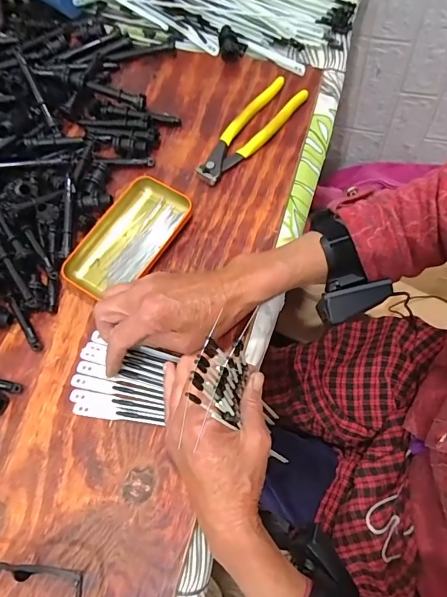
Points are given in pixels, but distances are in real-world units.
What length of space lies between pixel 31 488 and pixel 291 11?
618 mm

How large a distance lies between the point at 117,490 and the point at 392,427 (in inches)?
13.25

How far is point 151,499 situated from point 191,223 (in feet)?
0.92

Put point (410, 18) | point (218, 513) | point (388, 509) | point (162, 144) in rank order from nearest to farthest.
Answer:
point (218, 513)
point (388, 509)
point (162, 144)
point (410, 18)

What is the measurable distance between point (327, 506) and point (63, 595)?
1.032 ft

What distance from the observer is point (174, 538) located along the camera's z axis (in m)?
0.33

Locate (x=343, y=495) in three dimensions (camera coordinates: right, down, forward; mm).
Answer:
(154, 255, 495)

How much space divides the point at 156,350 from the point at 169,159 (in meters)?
0.24

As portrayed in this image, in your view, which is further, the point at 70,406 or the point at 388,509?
the point at 388,509

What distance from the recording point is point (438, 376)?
450 millimetres

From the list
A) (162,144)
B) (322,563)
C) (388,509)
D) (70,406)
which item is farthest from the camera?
(162,144)

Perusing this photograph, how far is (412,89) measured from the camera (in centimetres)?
81.9

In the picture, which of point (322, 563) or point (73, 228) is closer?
point (322, 563)

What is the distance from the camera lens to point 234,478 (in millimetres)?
297

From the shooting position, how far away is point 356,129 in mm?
937

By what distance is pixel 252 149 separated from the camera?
0.48 metres

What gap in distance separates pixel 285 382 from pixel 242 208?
0.27 metres

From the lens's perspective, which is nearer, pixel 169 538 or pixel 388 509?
pixel 169 538

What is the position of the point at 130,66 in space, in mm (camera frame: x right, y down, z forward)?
(-121, -302, 573)

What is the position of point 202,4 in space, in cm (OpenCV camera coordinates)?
(-2.5, -37.8, 56.6)

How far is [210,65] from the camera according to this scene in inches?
21.87

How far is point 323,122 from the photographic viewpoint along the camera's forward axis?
0.53 m

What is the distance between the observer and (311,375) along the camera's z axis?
56.0 centimetres
